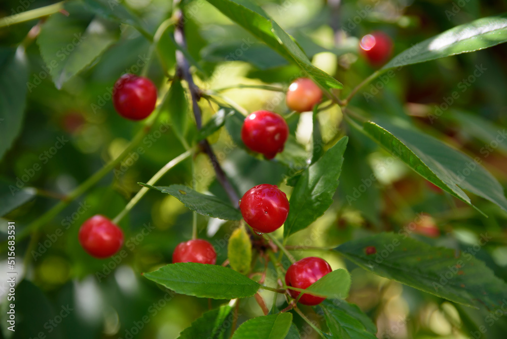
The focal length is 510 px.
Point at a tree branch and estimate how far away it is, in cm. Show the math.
Position in the image: (195, 108)
Edge pixels: (176, 12), (235, 205)
Size in the image = sqrt((235 - 176)^2 + (205 - 12)^2) = 202 px
Real size: about 8.3 cm
Depth = focal length * real size / size in the image = 510 * 8.3 / 202 = 21.0 cm
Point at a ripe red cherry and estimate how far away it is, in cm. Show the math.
Position in the image: (264, 208)
Edge pixels: (250, 188), (278, 228)
Size in the image = sqrt((278 - 250)^2 + (228 - 188)^2) = 49 px
Real size: about 1.5 cm
Depth = focal length * real size / size in the image = 510 * 1.5 / 49 = 15.6 cm
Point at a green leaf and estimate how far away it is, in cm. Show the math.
Position in the image: (204, 280)
Edge pixels: (144, 273), (259, 287)
Size in the image = sqrt((259 - 144)^2 + (287 - 273)^2) = 116 px
Real size: about 3.4 cm
Depth = focal length * real size / size in the image = 510 * 3.4 / 116 = 14.9 cm
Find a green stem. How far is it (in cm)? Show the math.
Position in the image: (92, 178)
Edge pixels: (19, 239), (166, 97)
Size in the image = sqrt((166 - 19)^2 + (239 - 97)^2) = 204 px
Real size: about 8.9 cm
Depth = focal length * real size / size in the image = 510 * 8.9 / 204 = 22.2 cm
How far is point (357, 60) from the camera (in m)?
0.310
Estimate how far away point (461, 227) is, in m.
0.284
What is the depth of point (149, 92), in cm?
20.9
